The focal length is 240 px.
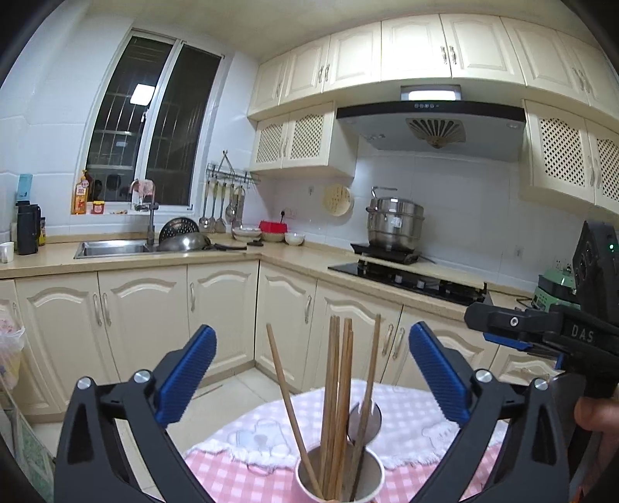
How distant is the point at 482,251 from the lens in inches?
42.06

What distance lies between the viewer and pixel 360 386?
0.415 m

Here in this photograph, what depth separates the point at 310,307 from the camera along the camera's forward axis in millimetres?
1094

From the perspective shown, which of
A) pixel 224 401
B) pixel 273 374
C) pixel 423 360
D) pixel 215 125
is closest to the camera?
pixel 423 360

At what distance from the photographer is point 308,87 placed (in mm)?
1192

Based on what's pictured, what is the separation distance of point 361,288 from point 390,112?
30.27 inches

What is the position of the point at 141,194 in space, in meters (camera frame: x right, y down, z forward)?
(-0.901, -0.337, 0.986)

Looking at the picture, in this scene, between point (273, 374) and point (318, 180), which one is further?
point (318, 180)

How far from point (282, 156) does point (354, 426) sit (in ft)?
5.235

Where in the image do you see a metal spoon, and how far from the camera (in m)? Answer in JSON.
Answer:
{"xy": [374, 423], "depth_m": 0.178}

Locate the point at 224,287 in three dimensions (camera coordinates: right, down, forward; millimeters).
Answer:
(-443, 145, 1152)

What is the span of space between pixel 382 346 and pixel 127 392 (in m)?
0.941

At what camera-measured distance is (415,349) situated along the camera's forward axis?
0.103 meters

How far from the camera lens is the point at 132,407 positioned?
48mm

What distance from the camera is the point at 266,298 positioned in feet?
4.192

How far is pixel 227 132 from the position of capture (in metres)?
1.517

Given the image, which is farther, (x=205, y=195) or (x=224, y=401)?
(x=205, y=195)

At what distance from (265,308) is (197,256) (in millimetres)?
487
